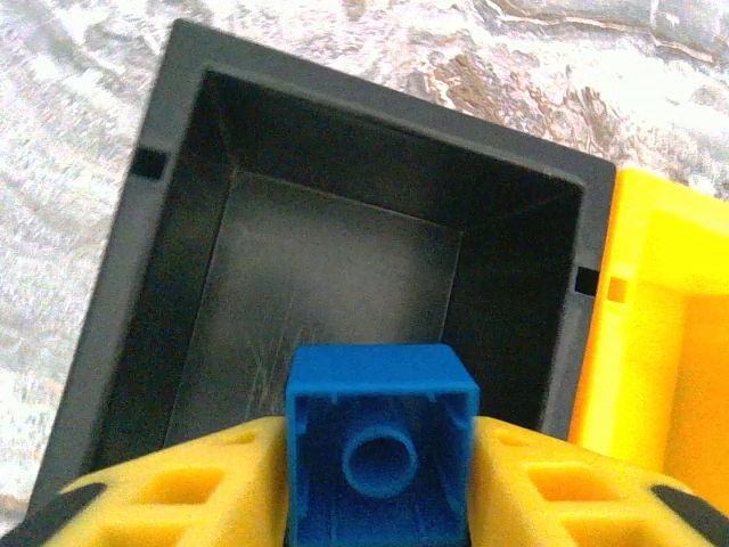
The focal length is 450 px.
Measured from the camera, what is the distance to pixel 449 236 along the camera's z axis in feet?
0.631

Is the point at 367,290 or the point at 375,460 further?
the point at 367,290

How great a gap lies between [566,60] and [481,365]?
0.511ft

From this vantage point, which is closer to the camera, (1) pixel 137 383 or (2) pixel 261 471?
(2) pixel 261 471

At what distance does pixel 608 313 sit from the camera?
119 millimetres

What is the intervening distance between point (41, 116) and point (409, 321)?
6.33 inches

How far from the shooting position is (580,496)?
7.0 cm

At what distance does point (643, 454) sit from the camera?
0.208 metres

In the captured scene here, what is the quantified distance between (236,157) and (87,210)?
0.060 metres

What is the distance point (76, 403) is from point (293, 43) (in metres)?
0.157

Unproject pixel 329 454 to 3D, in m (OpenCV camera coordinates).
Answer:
(-0.008, 0.035, 0.087)

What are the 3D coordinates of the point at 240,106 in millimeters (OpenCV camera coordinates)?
(-34, -45, 119)

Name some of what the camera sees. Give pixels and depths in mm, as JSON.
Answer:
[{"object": "black bin", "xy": [387, 108], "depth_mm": 112}, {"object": "blue brick", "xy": [379, 450], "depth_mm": 85}, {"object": "orange bin", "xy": [672, 319], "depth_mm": 213}]

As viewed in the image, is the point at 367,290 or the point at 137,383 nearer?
the point at 137,383

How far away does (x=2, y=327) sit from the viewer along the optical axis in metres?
0.158

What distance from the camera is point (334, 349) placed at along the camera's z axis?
0.306 feet

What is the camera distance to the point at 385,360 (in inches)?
3.46

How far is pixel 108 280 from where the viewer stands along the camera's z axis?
0.311 ft
